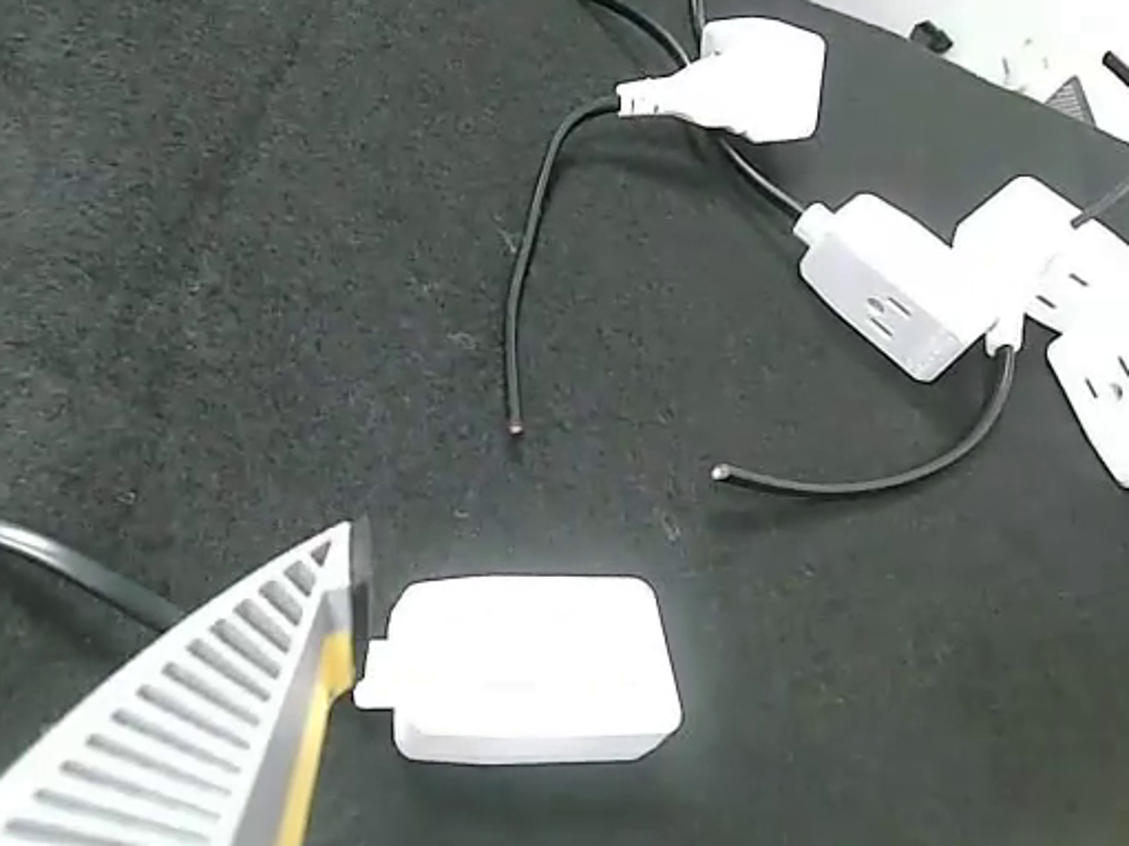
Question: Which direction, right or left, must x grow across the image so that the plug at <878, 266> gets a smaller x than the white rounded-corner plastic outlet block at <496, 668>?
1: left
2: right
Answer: 1

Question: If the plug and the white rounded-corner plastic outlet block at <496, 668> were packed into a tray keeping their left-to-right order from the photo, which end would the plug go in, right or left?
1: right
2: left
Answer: 1

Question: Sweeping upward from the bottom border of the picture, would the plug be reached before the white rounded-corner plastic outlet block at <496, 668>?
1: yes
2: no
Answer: 2

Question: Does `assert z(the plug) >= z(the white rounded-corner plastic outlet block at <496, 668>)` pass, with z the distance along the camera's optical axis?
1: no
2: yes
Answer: 2

